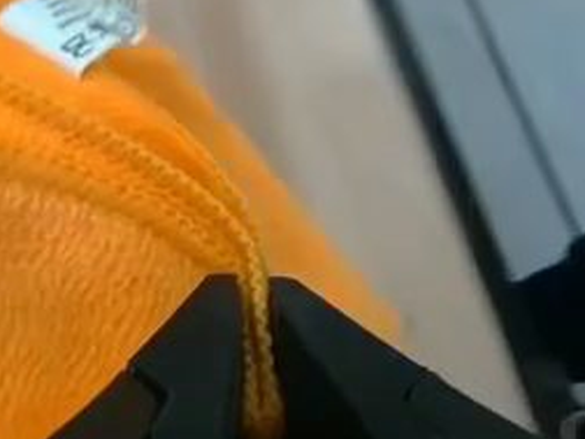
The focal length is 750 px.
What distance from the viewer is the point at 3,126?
0.337ft

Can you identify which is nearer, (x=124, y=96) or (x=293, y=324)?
(x=293, y=324)

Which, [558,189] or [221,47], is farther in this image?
[558,189]

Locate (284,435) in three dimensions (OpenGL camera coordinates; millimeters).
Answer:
(-1, -25, -91)

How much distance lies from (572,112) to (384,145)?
226.9 cm

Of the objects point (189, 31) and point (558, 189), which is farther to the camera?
point (558, 189)

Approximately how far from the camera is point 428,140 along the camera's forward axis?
29.8 cm

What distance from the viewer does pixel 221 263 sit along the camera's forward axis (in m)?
0.111

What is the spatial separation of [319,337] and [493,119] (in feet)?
6.878

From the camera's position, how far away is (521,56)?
7.700 ft

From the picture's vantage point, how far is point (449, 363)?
0.250m

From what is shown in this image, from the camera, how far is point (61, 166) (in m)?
0.105

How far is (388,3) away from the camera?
32.5cm

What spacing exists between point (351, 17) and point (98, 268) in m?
0.221

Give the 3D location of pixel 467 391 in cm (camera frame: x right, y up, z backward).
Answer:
(5.4, -5.4, -25.0)

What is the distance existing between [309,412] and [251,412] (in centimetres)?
1.3

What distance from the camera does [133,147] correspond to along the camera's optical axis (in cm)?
11.1
